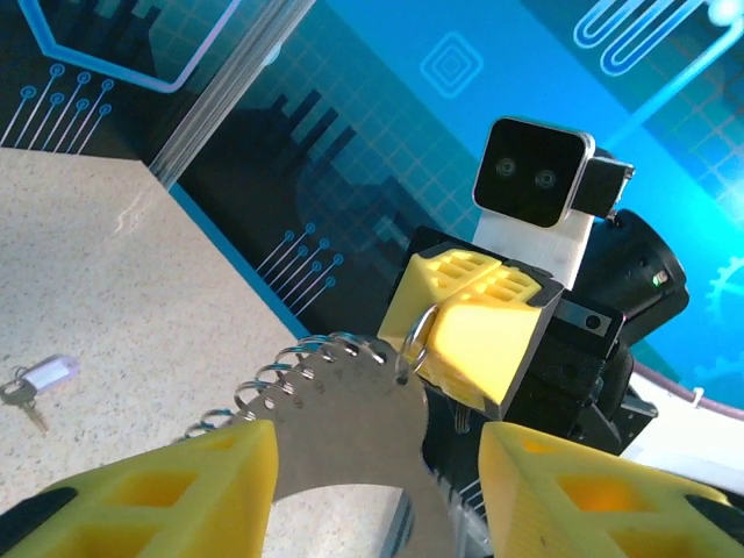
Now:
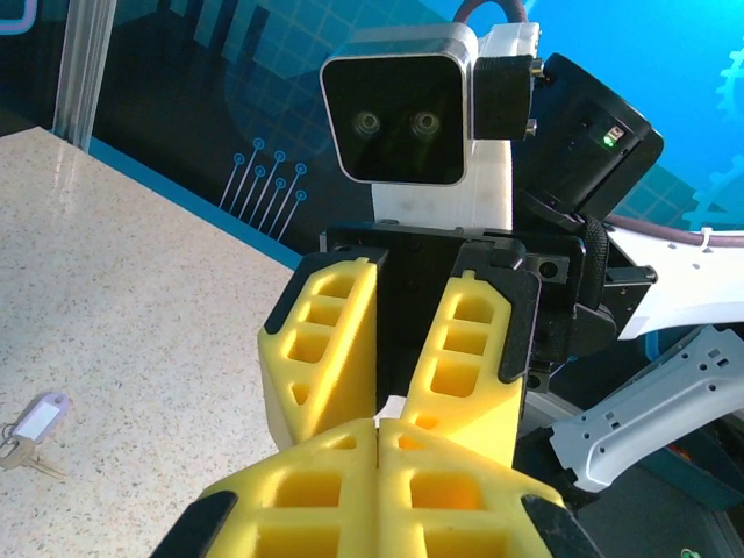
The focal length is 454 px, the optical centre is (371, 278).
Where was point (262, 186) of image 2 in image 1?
[299, 264]
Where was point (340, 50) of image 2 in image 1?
moved
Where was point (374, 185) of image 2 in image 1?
moved
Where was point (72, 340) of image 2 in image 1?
[100, 323]
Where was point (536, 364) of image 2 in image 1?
moved
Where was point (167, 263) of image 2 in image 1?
[199, 296]
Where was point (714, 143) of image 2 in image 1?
[700, 339]
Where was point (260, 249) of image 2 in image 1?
[279, 316]
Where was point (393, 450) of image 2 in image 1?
moved
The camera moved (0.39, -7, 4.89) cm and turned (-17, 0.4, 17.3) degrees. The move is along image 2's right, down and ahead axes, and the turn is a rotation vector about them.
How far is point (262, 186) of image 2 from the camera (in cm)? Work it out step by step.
Match in image 1: (299, 264)
Lens distortion: small
Without the rotation = (299, 264) rotated by (17, -0.4, -17.3) degrees = (270, 150)
Disparity in y = 150 − 186 = -36 px
Pixels from centre = 150 − 278 = -128 px
Depth = (focal length × move down − pixels from centre × move ahead) / disparity = (454 × (-7) − (-128) × 4.89) / (-36) = (-3178 − (-625.92)) / (-36) = -2552.08 / (-36) = 70.9 cm
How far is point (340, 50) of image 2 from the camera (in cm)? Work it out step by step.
Match in image 1: it moved, so can't triangulate
Depth ≈ 13.3 cm
